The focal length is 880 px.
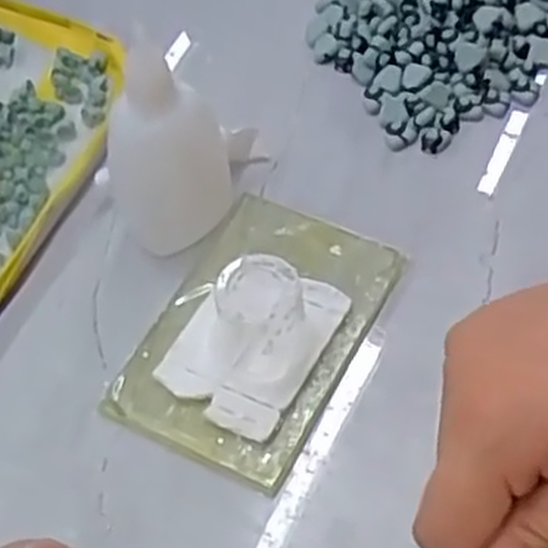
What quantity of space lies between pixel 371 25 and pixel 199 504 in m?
0.226

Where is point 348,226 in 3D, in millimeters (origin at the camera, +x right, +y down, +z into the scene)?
(29, -18, 345)

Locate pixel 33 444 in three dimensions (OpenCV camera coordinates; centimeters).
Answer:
(-8.4, 5.9, 30.3)

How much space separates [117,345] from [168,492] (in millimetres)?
63

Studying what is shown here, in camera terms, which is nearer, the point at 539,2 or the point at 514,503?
the point at 514,503

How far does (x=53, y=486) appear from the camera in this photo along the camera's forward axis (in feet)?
0.962

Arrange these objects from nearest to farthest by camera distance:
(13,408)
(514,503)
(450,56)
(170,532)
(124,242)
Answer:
(514,503), (170,532), (13,408), (124,242), (450,56)

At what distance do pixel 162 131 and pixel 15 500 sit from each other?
13.4 centimetres

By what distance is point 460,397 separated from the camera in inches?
9.70

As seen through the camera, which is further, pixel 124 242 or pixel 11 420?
pixel 124 242

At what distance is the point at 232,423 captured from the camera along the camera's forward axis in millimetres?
295

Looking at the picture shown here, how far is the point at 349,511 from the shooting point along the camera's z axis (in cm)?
28.1

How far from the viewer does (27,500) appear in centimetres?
29.1

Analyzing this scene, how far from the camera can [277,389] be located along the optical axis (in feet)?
0.986

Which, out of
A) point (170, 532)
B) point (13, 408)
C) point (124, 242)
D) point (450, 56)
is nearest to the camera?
point (170, 532)

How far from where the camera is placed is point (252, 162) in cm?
36.9

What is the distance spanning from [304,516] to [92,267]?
0.130m

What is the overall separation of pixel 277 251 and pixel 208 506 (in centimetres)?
10.2

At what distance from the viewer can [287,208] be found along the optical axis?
352 millimetres

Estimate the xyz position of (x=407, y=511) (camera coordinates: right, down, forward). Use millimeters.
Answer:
(43, 76, 278)

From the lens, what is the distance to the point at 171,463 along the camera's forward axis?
294mm

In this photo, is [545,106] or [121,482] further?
[545,106]
